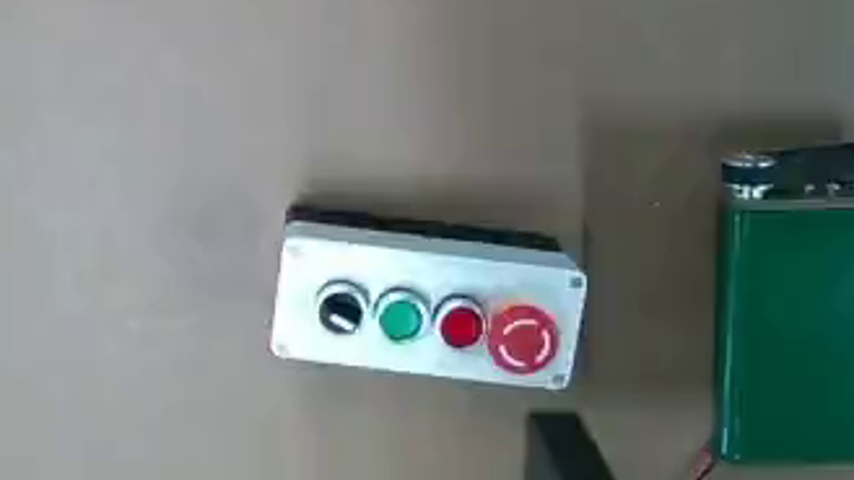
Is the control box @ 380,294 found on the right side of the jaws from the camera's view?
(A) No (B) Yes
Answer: (B)
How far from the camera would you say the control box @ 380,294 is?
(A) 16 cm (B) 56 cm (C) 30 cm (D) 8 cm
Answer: (B)
